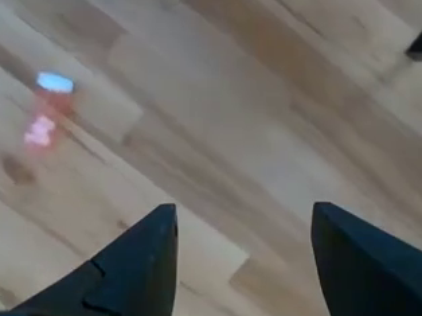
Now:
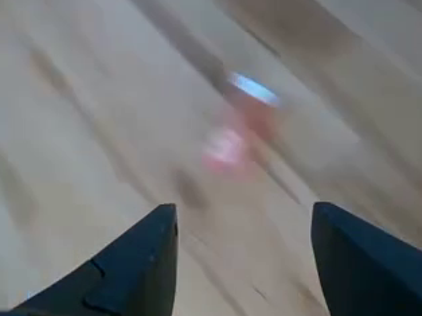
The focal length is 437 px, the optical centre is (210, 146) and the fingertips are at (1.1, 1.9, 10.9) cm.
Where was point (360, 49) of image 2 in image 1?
[127, 40]
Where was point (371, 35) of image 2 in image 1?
[135, 29]
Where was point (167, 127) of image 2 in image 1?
out of view
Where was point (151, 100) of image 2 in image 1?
out of view
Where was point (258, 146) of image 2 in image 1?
[69, 126]
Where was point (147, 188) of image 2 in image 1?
out of view
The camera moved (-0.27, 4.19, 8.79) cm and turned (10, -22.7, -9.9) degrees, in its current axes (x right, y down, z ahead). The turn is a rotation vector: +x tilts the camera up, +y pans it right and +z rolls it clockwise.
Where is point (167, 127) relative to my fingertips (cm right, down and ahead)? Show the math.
Match in image 1: out of view, so can't triangulate
Depth by eye ≈ 31.8 cm
Right of the camera = (x - centre x) × depth / focal length = (167 - 210) × 31.8 / 437 = -3.1 cm
Down from the camera = (y - centre y) × depth / focal length = (127 - 146) × 31.8 / 437 = -1.4 cm
From the fingertips = (right, down, depth) - fingertips = (-3.1, -1.4, 31.8) - (1.1, 1.9, 10.9) = (-4.2, -3.3, 20.9) cm
If I closed now, would that point be between the fingertips? no
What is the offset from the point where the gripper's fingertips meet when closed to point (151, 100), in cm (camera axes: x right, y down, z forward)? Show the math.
Match in image 1: out of view, so can't triangulate
Depth by eye ≈ 32.6 cm
Right of the camera = (x - centre x) × depth / focal length = (151 - 210) × 32.6 / 437 = -4.4 cm
Down from the camera = (y - centre y) × depth / focal length = (100 - 146) × 32.6 / 437 = -3.4 cm
From the fingertips = (right, down, depth) - fingertips = (-4.4, -3.4, 32.6) - (1.1, 1.9, 10.9) = (-5.5, -5.3, 21.7) cm
If I closed now, would that point be between the fingertips? no
